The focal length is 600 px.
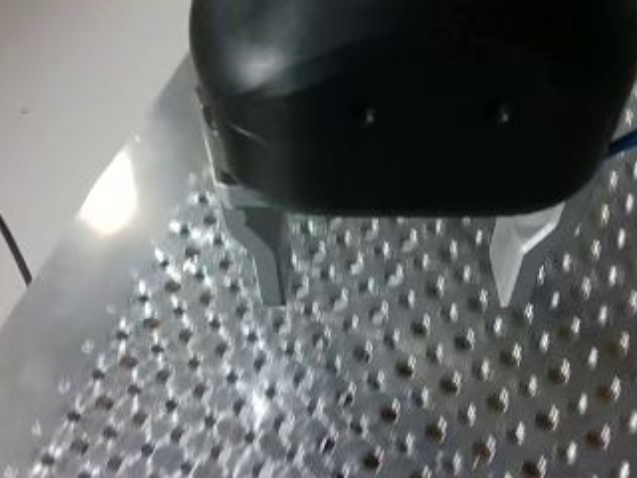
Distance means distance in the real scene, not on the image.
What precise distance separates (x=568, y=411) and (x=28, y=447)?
0.231m

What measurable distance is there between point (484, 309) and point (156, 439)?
15.4 cm

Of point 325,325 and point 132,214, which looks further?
point 132,214

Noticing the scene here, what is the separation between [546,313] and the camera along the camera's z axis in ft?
0.859

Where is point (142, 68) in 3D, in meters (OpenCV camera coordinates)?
(-0.397, -0.384, 1.402)

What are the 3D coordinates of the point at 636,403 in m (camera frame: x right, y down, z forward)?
(0.128, 0.066, 0.239)

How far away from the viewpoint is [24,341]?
0.973 feet

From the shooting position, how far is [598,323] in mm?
256

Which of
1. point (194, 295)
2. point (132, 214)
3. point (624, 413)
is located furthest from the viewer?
point (132, 214)

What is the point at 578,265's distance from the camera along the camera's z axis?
27.1cm

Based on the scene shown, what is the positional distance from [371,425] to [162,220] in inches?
6.00

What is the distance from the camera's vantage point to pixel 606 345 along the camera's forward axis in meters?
0.251

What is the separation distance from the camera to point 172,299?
29.6cm

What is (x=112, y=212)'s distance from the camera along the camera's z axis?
327mm

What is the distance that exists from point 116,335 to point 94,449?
0.052 meters

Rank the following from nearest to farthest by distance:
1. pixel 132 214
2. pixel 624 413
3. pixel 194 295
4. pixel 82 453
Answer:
1. pixel 624 413
2. pixel 82 453
3. pixel 194 295
4. pixel 132 214

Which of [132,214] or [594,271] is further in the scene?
[132,214]

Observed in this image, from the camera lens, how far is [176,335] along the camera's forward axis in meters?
0.286

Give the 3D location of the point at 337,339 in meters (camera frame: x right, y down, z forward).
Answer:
(0.009, 0.045, 0.271)

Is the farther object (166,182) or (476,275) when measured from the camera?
(166,182)

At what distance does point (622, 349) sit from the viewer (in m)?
0.250

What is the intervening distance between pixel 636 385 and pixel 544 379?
3.6 cm

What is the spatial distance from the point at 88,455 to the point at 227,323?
8.0cm
